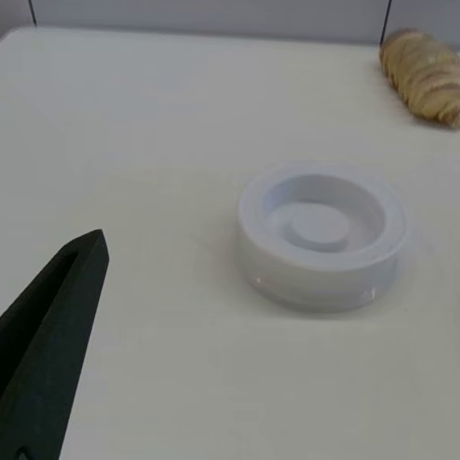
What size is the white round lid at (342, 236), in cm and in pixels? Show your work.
Physical size ≈ 9.5 cm
Opposite edges: (239, 236), (404, 236)
Apparent size = 404 − 239 = 165 px
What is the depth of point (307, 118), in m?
0.46
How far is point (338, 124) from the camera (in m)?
0.45
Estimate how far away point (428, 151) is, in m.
0.43
